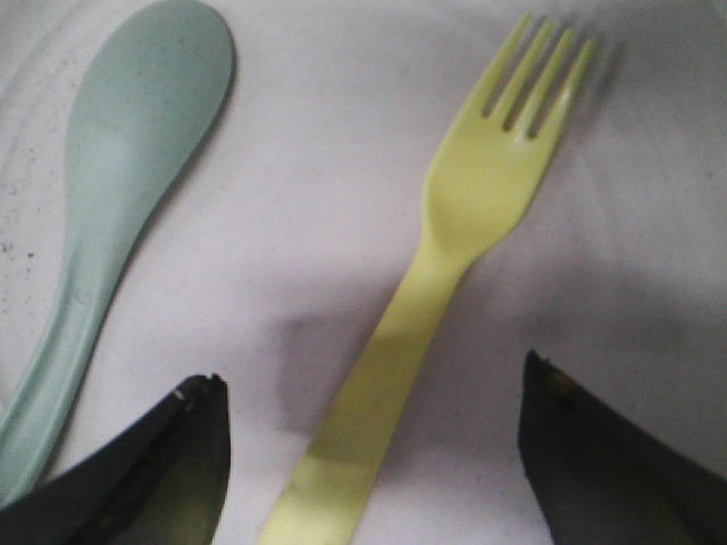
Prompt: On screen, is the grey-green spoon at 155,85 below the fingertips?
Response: No.

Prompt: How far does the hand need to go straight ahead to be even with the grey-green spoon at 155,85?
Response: I'd say 4.5 centimetres.

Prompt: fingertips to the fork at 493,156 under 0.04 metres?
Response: no

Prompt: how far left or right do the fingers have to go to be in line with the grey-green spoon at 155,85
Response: 5.3 centimetres left, roughly.

